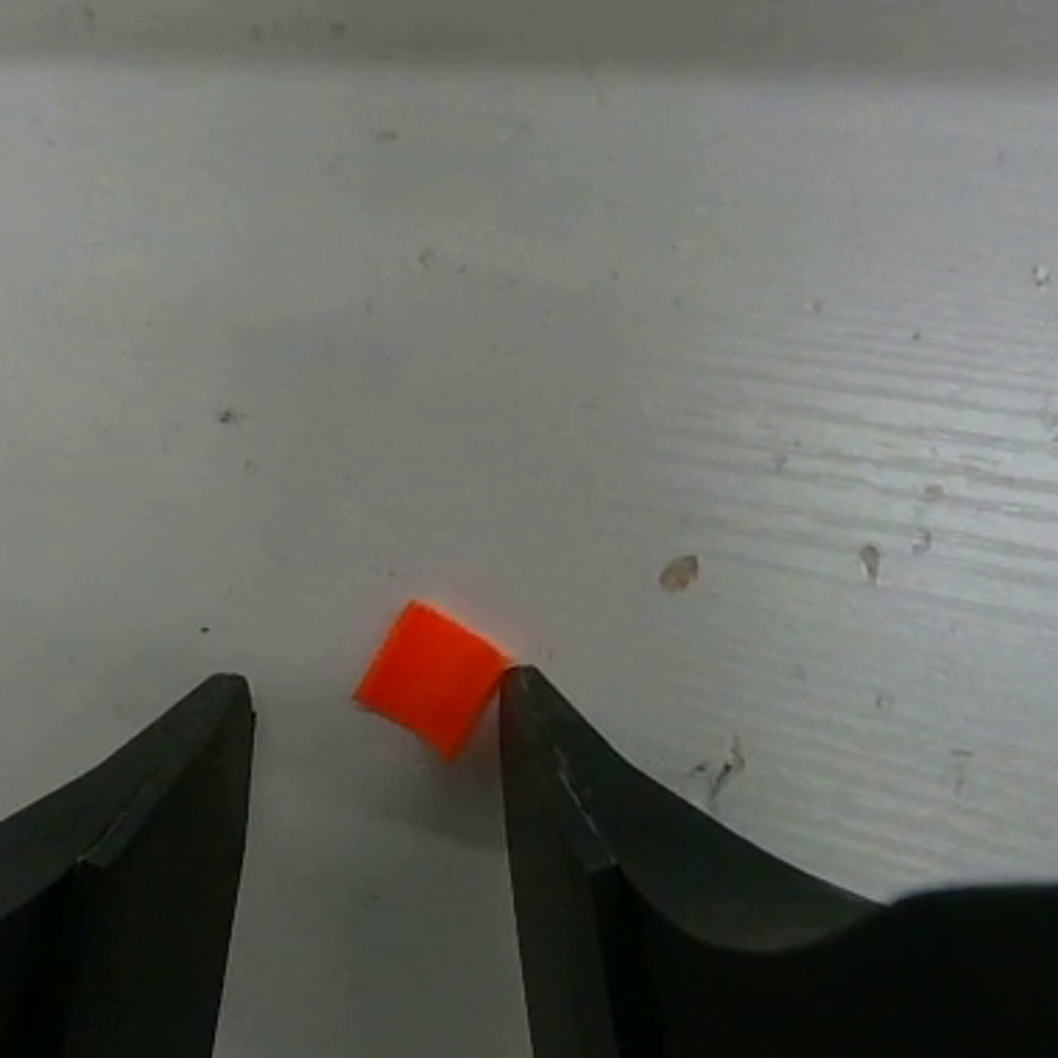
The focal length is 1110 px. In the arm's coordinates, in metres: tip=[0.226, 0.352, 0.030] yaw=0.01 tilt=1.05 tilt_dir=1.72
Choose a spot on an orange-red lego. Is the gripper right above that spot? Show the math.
Orange-red lego: pixel (436, 671)
Going straight down, the gripper lands at: (383, 696)
Gap right in the image ≈ 0.007 m
Gap up in the image ≈ 0.003 m
Image right, in the arm's axes = (cos(yaw), sin(yaw)) = (cos(0.01), sin(0.01)) = (1.000, 0.010)
Image up, in the arm's axes = (-sin(yaw), cos(yaw)) = (-0.010, 1.000)
Move = gap right · image right + gap up · image up = 0.007 · (1.000, 0.010) + 0.003 · (-0.010, 1.000) = (0.007, 0.003) m
Target = tip + move = (0.226, 0.352) + (0.007, 0.003) = (0.233, 0.355) m
Distance to move = √(0.007² + 0.003²) = 0.008 m
Lined up (within 0.02 m)? 0.008 < 0.02, so yes
